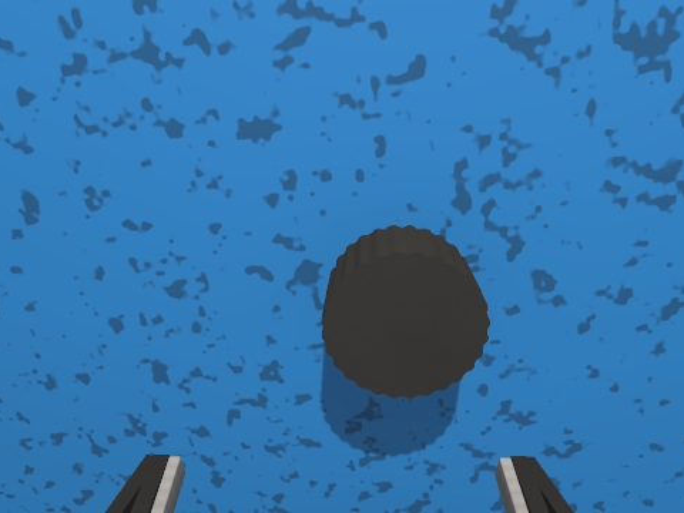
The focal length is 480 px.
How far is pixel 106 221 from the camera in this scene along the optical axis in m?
0.151

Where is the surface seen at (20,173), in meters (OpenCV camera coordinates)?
(-0.099, -0.026, 0.147)

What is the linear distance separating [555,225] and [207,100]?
0.356ft

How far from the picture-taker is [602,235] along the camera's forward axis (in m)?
0.145

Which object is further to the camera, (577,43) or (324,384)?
(324,384)

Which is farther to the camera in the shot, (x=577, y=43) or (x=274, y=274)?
(x=274, y=274)

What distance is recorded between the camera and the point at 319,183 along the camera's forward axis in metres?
0.143

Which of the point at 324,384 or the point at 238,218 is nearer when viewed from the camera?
the point at 238,218

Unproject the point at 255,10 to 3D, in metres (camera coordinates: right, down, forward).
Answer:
(-0.023, -0.065, 0.127)

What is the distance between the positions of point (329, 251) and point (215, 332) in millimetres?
50

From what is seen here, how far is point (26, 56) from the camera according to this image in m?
0.134

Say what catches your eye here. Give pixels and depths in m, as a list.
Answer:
- cap [403, 312]: 0.132 m

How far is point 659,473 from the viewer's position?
0.581 feet

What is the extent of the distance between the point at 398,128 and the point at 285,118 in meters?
0.032

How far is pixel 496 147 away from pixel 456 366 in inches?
2.51

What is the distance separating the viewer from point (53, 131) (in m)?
0.142

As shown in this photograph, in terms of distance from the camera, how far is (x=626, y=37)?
0.409ft

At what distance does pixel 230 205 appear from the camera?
0.483 feet
